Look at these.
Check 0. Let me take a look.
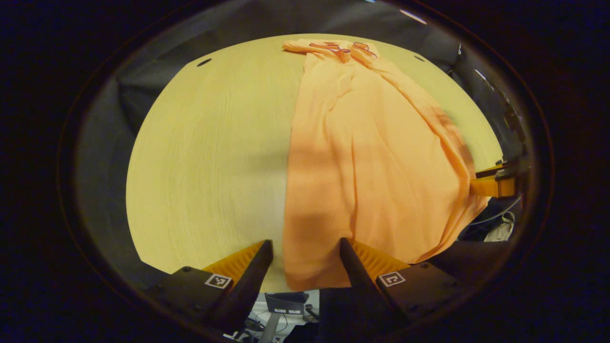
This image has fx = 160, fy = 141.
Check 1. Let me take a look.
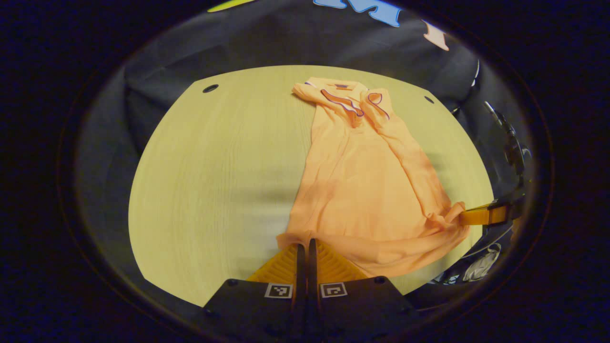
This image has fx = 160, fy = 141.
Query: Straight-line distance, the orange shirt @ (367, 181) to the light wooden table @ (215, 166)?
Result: 0.249 metres.
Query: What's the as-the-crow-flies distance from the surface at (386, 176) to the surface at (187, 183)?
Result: 0.338 metres.
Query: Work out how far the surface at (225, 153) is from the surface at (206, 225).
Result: 0.140 metres.
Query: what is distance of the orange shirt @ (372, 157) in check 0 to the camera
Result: 0.154 metres.
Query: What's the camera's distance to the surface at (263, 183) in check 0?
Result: 0.152 metres.
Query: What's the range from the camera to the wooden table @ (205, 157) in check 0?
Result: 0.165 metres.
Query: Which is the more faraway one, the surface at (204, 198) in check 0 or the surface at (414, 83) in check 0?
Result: The surface at (414, 83) in check 0.
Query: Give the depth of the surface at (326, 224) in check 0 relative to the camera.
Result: 0.138 metres.
